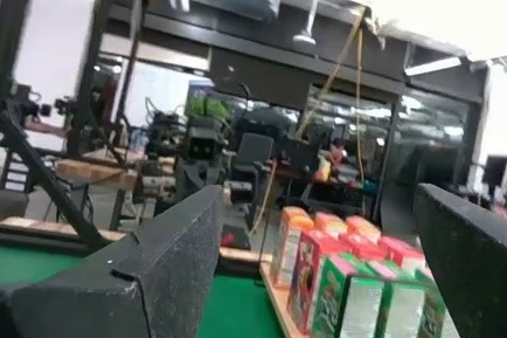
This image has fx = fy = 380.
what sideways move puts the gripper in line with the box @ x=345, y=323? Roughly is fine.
47 millimeters to the right

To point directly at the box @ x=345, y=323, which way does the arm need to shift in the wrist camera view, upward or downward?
down

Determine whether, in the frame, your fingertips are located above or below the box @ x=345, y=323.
above

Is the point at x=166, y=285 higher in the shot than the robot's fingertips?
no

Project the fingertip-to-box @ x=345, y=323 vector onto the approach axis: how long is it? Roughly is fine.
221 millimeters

